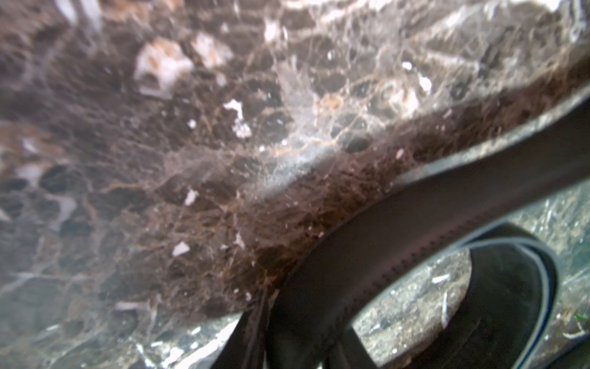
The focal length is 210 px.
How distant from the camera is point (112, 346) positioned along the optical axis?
0.230 ft

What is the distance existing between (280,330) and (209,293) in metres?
0.027

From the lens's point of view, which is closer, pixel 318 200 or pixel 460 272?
pixel 318 200

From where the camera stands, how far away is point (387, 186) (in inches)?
3.08

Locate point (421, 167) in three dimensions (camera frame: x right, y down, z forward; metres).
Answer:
(0.051, -0.004, 0.080)

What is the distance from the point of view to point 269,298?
8.0 centimetres

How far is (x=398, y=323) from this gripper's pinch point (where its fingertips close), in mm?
91

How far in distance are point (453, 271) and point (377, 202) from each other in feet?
0.340

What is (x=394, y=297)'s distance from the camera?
125 mm

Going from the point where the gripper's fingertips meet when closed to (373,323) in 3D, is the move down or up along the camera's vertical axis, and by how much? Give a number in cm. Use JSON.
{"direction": "down", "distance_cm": 3.2}

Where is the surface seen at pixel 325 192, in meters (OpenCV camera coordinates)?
(0.012, 0.004, 0.072)

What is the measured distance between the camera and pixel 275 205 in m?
0.069

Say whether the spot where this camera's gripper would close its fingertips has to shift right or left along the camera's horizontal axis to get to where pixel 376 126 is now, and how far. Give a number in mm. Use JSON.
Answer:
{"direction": "right", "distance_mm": 29}

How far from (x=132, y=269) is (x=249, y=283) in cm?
3.6

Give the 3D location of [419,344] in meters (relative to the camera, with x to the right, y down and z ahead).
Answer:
(0.099, 0.118, 0.158)

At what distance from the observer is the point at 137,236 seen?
6.0 cm

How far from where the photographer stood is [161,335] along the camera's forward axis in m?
0.073

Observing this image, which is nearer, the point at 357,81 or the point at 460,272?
the point at 357,81

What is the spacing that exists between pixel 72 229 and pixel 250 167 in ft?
0.163

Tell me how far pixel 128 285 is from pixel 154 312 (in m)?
0.013

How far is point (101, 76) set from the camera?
0.154ft

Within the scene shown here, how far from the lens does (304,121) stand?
0.063 m

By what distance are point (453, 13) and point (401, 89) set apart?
25mm

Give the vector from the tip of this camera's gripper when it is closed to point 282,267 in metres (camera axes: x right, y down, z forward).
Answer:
(-0.003, -0.020, -0.019)
